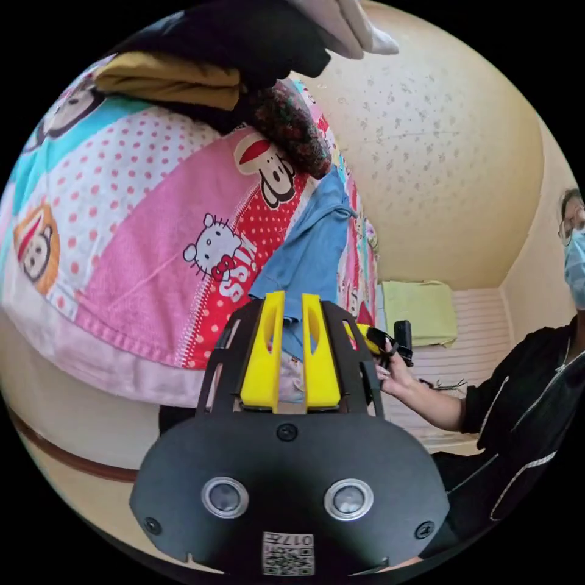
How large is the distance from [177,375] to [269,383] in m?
0.13

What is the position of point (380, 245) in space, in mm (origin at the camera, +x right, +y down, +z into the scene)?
(964, -595, 1753)

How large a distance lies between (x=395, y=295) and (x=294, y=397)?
2.31m

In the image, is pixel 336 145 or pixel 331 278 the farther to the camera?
pixel 336 145

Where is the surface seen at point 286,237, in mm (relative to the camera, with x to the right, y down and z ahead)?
(-17, -113, 312)

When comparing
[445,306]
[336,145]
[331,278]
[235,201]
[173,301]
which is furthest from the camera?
[445,306]

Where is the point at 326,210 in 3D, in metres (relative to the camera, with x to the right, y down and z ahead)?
(0.095, -0.266, 0.480)

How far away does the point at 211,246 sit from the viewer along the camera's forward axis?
0.590 feet

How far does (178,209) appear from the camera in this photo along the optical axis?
5.48 inches

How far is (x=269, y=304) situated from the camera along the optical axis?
0.11m

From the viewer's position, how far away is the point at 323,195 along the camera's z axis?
50.0 cm

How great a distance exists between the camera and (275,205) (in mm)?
293

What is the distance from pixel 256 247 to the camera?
0.813 feet

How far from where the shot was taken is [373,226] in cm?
156.0

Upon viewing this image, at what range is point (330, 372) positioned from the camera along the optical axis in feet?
0.23

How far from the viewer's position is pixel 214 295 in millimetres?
176

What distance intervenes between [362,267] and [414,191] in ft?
3.23

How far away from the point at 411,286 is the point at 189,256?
8.591 ft

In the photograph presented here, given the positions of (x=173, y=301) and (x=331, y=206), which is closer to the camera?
(x=173, y=301)

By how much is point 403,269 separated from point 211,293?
94.15 inches

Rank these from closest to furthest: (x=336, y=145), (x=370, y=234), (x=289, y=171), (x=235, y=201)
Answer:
(x=235, y=201) < (x=289, y=171) < (x=336, y=145) < (x=370, y=234)

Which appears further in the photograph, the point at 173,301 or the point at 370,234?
the point at 370,234

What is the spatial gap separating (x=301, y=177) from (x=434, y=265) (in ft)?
7.44
